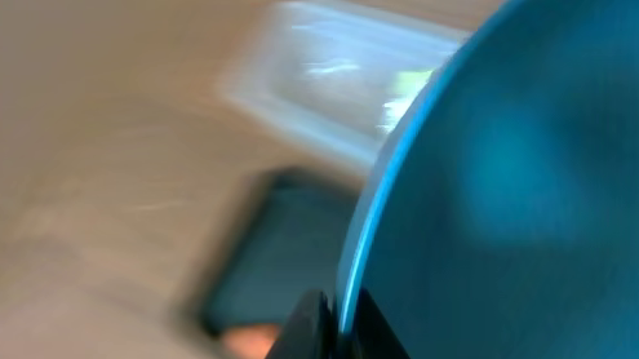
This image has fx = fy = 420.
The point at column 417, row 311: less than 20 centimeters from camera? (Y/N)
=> Y
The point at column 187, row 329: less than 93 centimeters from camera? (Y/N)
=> Y
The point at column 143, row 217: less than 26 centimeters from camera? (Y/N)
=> N
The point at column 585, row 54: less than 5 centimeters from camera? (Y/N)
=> N
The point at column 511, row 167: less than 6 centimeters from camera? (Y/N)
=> N
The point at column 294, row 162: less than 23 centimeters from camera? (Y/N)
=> N
